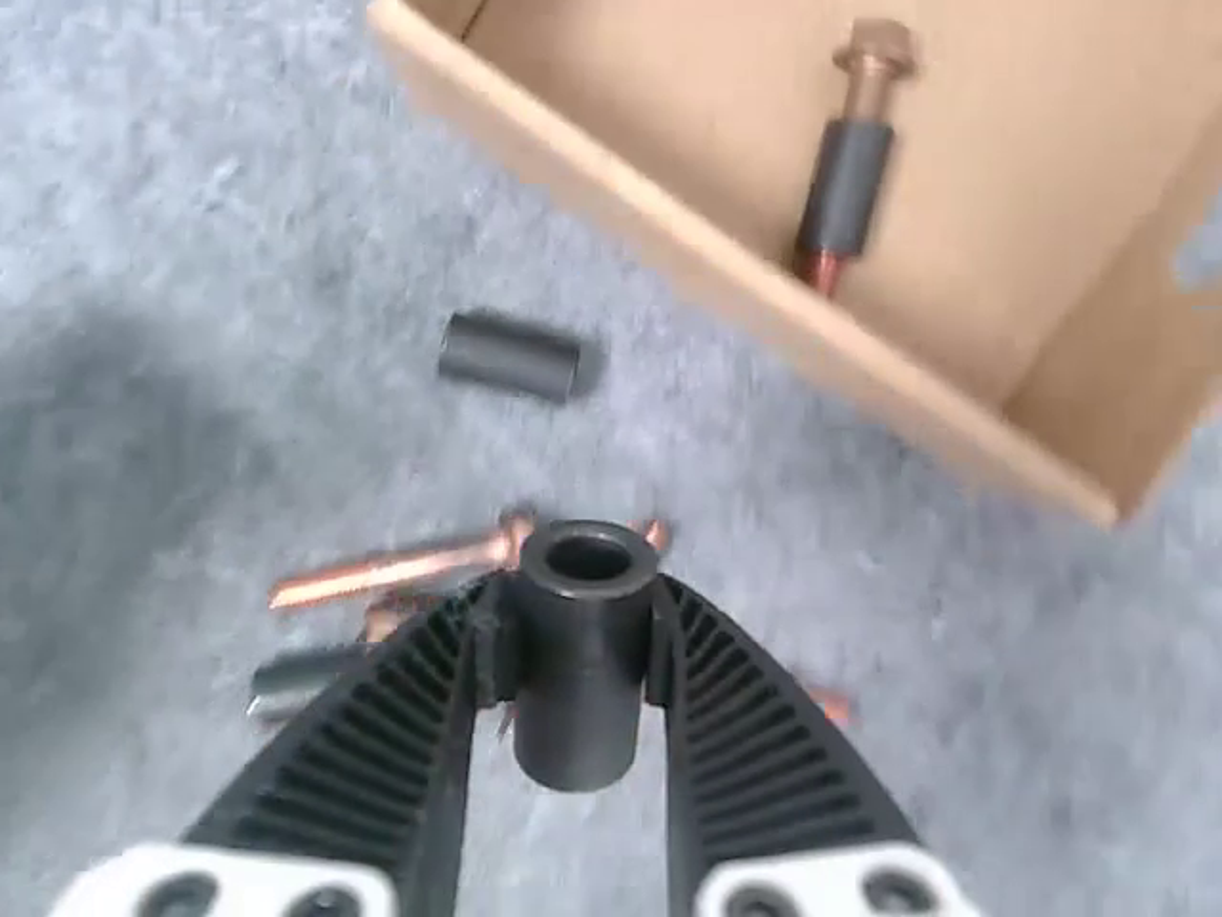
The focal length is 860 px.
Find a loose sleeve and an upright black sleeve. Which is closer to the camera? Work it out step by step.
Loose sleeve: at (510, 356), depth ≈ 22.0 cm
Upright black sleeve: at (577, 677), depth ≈ 11.7 cm
Depths: 11.7 < 22.0
Answer: upright black sleeve
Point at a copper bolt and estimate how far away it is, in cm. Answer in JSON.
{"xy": [384, 570], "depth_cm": 23.1}
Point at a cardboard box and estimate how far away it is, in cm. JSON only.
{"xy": [726, 268], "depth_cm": 17.1}
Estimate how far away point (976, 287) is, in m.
0.245
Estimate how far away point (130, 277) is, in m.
0.223
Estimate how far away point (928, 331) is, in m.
0.245
